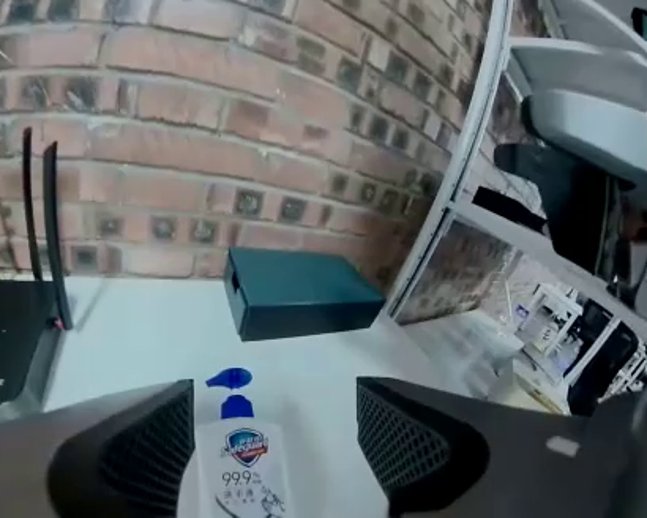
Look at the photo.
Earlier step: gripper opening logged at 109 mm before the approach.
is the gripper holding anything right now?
No, the jaws are open and nothing is gripped between them.
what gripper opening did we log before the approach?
109 mm
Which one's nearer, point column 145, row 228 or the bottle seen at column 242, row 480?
bottle seen at column 242, row 480
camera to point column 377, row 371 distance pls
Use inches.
13.1
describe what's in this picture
An open gripper faces a white pump bottle with a blue top on a white surface, with a dark green box behind it, a black device with antennas to the left, a brick wall at the back and white shelving on the right.
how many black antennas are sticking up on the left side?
There are two.
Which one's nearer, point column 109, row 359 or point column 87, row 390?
point column 87, row 390
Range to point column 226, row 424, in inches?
7.4
